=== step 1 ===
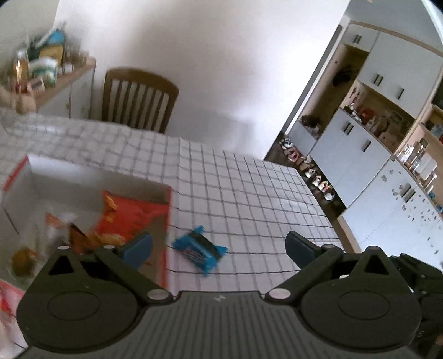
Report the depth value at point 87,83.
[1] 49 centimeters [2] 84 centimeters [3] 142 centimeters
[2]
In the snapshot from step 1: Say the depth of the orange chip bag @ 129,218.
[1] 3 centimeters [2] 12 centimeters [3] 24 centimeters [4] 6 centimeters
[3]
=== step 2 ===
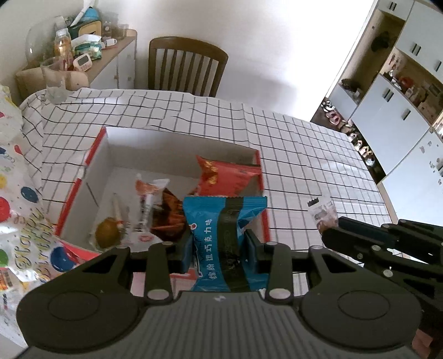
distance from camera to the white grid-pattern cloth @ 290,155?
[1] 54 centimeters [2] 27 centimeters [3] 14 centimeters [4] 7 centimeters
[1]
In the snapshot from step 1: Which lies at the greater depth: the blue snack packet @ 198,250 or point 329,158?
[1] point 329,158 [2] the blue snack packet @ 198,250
[1]
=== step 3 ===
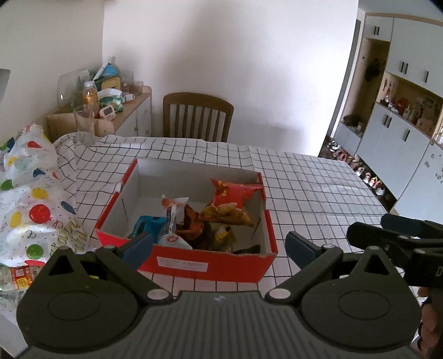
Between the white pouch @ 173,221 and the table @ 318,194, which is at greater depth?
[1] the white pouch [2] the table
[2]
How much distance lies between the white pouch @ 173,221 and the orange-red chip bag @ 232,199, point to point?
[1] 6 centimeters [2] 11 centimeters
[2]
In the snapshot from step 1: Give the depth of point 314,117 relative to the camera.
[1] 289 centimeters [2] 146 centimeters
[1]
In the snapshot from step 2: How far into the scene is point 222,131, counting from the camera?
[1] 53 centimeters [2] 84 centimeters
[1]
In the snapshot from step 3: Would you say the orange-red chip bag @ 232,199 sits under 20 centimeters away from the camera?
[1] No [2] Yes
[1]
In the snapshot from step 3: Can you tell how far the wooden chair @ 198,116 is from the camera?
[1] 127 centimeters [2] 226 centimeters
[1]
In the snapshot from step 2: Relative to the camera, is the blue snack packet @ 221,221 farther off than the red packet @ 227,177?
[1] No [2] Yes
[1]
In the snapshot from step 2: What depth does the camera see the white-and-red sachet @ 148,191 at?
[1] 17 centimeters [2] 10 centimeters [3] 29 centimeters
[3]
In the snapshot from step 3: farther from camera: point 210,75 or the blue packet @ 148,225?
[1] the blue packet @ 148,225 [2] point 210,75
[2]
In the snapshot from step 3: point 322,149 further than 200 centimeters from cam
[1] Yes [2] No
[1]
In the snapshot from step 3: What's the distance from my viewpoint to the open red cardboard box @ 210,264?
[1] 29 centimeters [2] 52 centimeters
[1]
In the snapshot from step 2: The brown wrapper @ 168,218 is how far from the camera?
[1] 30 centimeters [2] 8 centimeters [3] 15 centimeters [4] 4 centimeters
[1]
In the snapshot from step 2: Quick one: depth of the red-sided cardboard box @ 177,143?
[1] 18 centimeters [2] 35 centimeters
[2]
